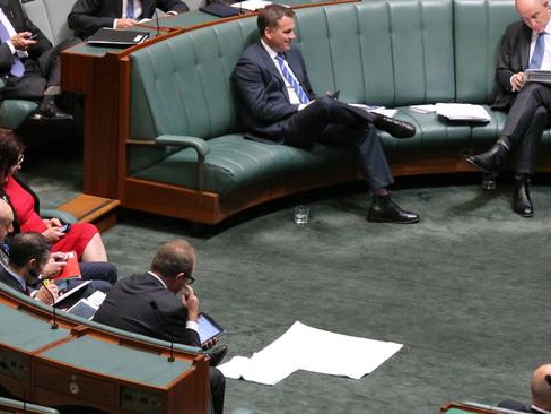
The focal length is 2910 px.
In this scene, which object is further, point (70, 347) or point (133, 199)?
point (133, 199)

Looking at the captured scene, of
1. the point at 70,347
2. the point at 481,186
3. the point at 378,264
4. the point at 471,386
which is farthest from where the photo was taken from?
the point at 481,186

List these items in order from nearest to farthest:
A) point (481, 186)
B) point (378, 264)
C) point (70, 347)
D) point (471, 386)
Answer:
1. point (70, 347)
2. point (471, 386)
3. point (378, 264)
4. point (481, 186)

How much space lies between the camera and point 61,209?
50.7 ft

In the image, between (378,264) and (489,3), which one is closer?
(378,264)

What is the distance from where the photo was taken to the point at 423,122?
16.9m

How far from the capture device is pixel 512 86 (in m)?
17.1

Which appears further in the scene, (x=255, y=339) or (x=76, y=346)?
(x=255, y=339)

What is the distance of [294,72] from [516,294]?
3028 mm

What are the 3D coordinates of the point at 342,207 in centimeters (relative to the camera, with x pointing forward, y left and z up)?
(1639, -38, 0)

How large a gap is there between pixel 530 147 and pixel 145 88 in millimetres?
2611

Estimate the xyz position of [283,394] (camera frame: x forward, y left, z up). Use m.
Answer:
(11.60, -0.03, -0.75)

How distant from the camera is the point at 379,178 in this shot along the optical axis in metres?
16.0

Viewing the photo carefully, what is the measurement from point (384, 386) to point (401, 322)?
4.43 feet

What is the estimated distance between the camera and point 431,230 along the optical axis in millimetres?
15663

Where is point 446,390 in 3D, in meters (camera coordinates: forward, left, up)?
(11.74, -0.69, -0.74)

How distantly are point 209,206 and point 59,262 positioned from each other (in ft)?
10.2

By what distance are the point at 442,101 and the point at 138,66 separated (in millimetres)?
3211

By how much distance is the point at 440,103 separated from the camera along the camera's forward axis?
692 inches

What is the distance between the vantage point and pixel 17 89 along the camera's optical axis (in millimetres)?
16583

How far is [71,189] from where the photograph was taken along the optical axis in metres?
16.5

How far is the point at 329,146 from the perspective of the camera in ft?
53.3

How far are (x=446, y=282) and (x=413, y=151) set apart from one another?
277 centimetres
